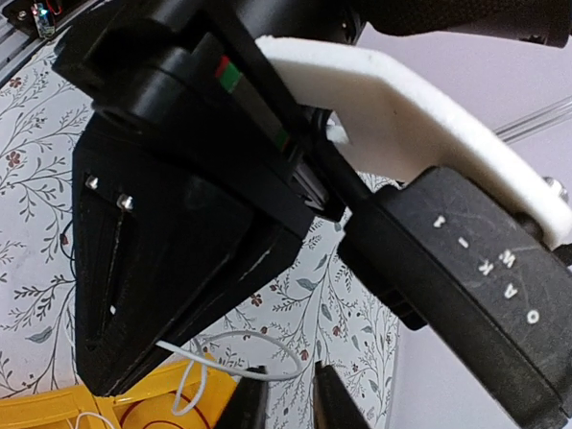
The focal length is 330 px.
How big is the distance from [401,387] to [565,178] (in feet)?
1.65

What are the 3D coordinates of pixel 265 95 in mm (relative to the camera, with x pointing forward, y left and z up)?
(67, 4, 26)

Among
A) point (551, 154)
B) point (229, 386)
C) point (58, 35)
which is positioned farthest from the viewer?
point (551, 154)

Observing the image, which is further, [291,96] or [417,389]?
[417,389]

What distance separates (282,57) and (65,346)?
0.974 feet

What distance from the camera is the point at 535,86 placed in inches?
19.50

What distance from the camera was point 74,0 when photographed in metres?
0.30

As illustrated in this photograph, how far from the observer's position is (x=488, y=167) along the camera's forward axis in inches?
1.75

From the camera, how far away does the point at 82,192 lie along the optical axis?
3.33 inches

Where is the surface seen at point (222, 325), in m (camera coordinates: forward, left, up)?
(0.343, 0.070, -0.123)

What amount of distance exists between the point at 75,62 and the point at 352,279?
512 mm

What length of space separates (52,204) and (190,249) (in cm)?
27.7

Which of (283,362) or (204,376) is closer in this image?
(204,376)

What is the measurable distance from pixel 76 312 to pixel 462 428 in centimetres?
57.1

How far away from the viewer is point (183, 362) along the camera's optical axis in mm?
270

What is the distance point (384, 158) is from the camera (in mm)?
79

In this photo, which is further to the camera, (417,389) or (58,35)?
(417,389)

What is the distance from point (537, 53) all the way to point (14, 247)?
32.30 inches

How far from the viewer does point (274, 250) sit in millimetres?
89

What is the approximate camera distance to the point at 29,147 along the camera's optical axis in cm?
25.0

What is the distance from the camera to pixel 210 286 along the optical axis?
8.5cm

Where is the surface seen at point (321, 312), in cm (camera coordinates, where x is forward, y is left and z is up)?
(45.0, -5.0, -13.9)

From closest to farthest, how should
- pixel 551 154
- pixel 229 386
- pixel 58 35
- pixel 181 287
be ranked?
pixel 181 287 → pixel 229 386 → pixel 58 35 → pixel 551 154
